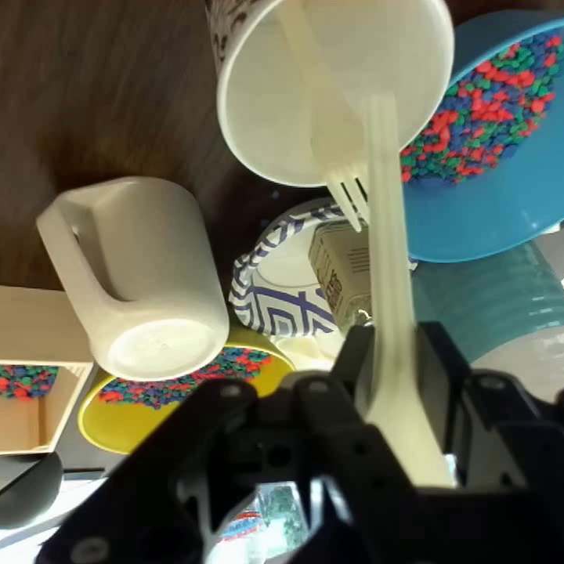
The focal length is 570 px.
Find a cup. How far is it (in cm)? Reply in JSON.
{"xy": [121, 225], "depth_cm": 33.6}
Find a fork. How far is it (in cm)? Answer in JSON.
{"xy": [340, 163], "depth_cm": 23.2}
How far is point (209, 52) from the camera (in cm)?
31.4
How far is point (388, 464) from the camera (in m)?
0.093
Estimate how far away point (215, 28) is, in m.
0.222
